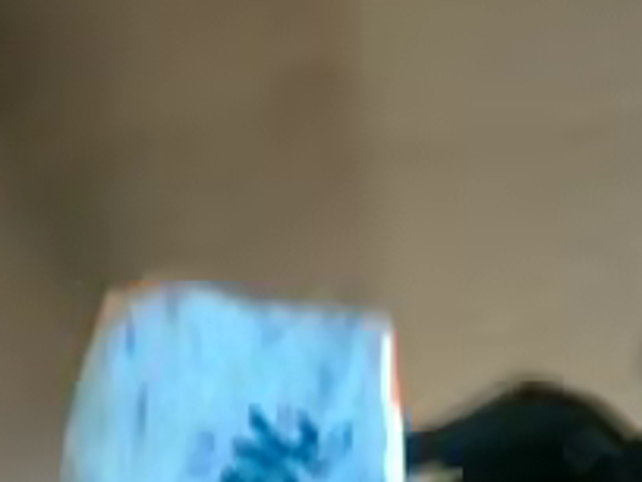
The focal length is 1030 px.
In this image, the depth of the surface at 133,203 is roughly 61.2cm.
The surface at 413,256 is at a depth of 94.5cm.
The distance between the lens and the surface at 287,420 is 7.3cm.
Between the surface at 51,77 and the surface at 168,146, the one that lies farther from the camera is the surface at 168,146.
